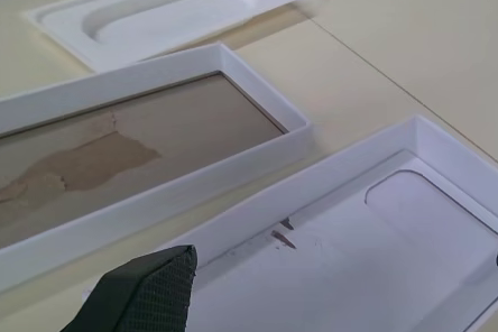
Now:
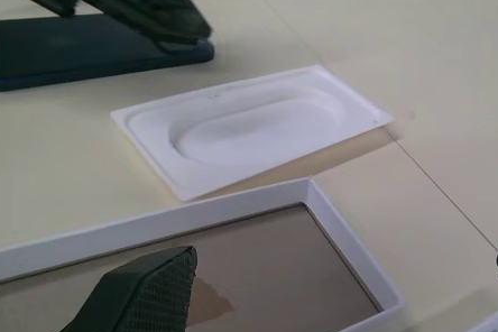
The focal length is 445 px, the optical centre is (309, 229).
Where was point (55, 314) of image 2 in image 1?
out of view
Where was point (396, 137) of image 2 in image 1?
[310, 15]
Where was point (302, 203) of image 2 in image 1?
[219, 71]
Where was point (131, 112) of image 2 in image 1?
[42, 11]
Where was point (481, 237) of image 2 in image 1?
[392, 83]
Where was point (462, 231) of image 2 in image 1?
[374, 81]
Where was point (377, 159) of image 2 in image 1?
[291, 32]
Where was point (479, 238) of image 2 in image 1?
[390, 84]
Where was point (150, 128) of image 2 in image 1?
[64, 24]
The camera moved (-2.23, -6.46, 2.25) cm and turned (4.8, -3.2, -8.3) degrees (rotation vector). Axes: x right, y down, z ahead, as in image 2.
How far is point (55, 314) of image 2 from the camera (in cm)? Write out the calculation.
Same point in image 1: out of view, so can't triangulate
Depth ≈ 18.8 cm
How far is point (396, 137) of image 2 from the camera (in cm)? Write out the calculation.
Same point in image 1: (310, 15)
Lens distortion: small
Without the rotation = (310, 15) rotated by (-4.8, 3.2, 8.3) degrees = (362, 62)
Parallax in y = 62 − 137 = -75 px
Pixels from centre = 62 − 229 = -167 px
Depth = (focal length × move down − pixels from centre × move ahead) ÷ parallax = (445 × (-6.46) − (-167) × 2.25) ÷ (-75) = (-2874.7 − (-375.75)) ÷ (-75) = -2498.95 ÷ (-75) = 33.3 cm
